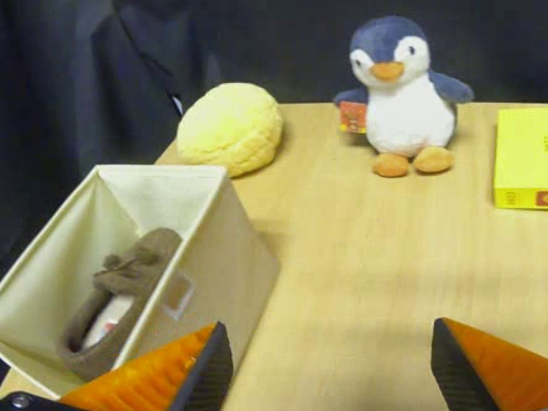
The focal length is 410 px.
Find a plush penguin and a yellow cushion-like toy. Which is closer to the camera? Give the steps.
Plush penguin: pixel (407, 97), depth ~ 48.5 cm
Yellow cushion-like toy: pixel (231, 125), depth ~ 53.8 cm
Comparison: 48.5 < 53.8
Answer: plush penguin
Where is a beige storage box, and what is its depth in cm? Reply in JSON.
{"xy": [132, 199], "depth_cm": 41.4}
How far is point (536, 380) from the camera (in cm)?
8.7
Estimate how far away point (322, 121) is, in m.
0.679
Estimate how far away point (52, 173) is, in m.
0.797
